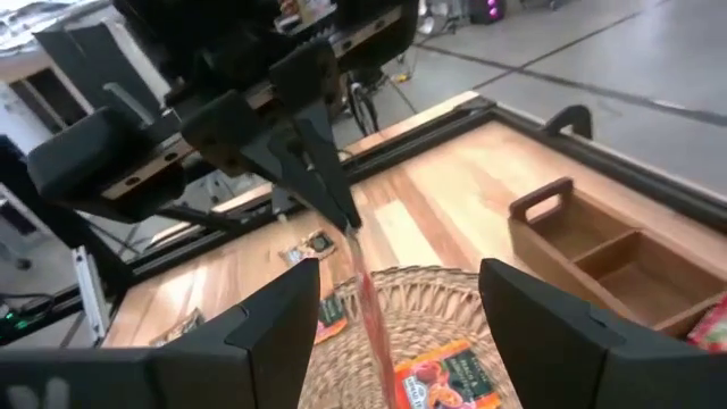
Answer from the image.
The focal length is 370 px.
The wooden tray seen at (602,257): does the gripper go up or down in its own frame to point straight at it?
It's down.
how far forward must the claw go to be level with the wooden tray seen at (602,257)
Around 7.0 inches forward.
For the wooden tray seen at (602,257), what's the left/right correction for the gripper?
Maybe 7.5 inches to the right.
